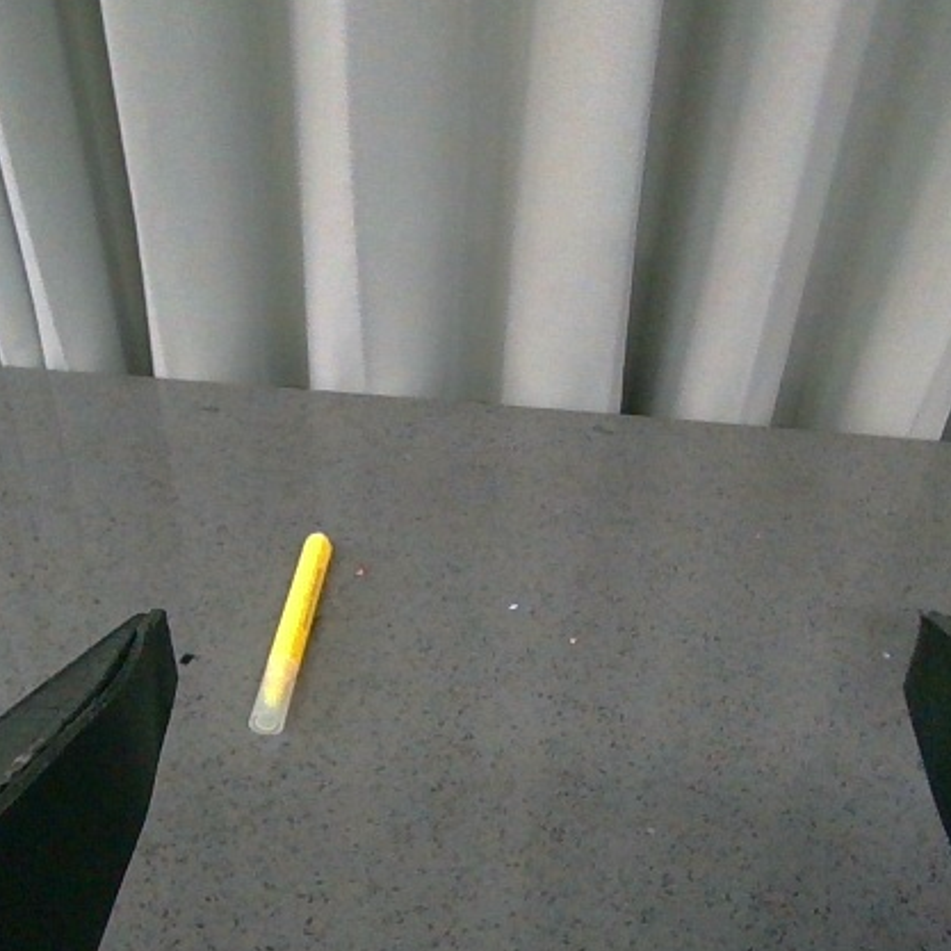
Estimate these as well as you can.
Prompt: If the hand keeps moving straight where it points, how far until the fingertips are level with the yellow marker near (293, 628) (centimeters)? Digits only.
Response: 26.5

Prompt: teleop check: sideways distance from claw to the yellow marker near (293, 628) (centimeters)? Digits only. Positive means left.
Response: 8.4

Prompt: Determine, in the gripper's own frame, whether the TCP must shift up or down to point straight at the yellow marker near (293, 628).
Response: down

